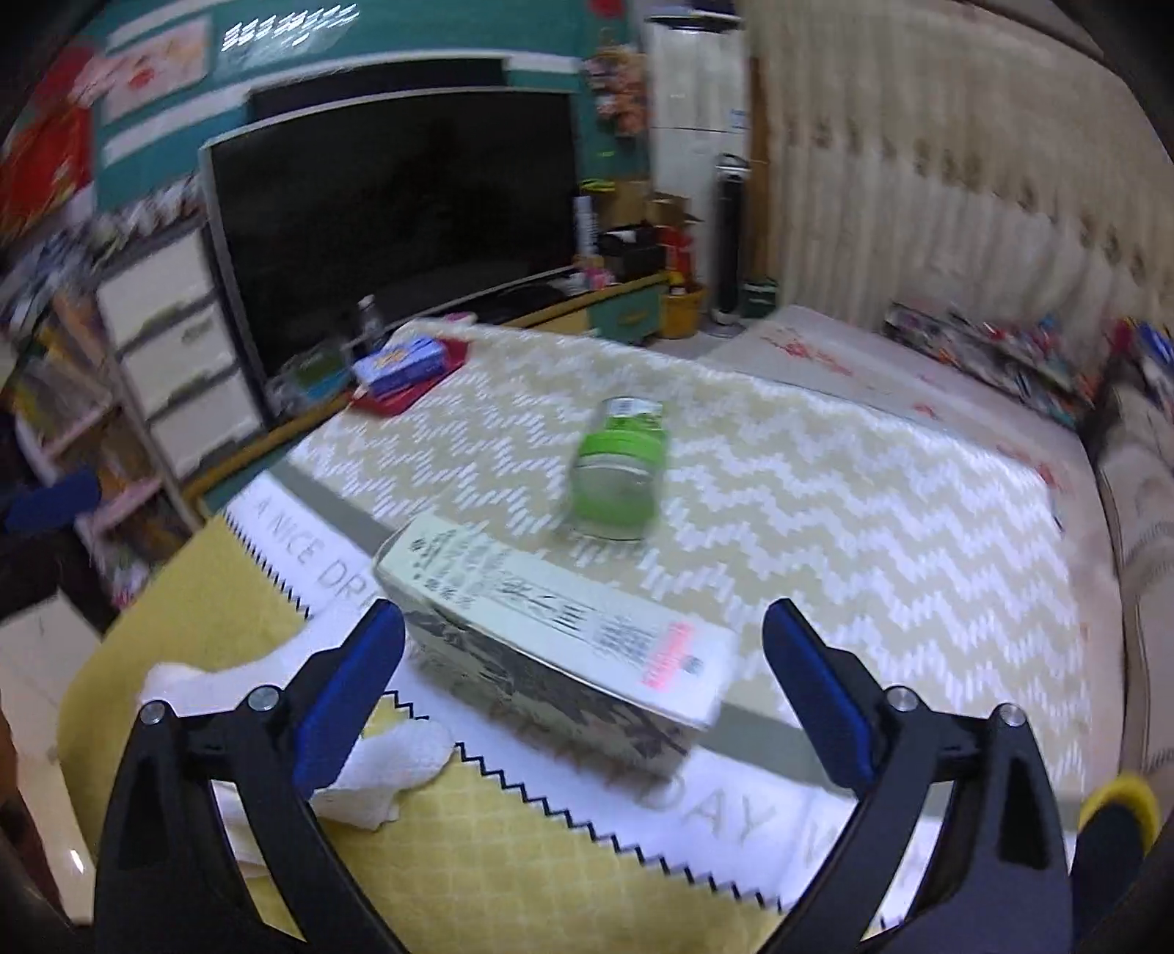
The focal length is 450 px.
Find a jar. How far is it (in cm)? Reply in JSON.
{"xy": [617, 470], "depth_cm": 21.7}
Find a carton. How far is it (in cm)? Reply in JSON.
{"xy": [558, 639], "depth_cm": 11.8}
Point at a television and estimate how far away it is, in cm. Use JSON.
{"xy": [397, 221], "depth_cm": 124.8}
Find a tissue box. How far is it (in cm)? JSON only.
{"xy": [400, 364], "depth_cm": 36.0}
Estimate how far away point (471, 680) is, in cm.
16.5
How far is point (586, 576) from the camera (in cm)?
22.0
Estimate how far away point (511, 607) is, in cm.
12.6
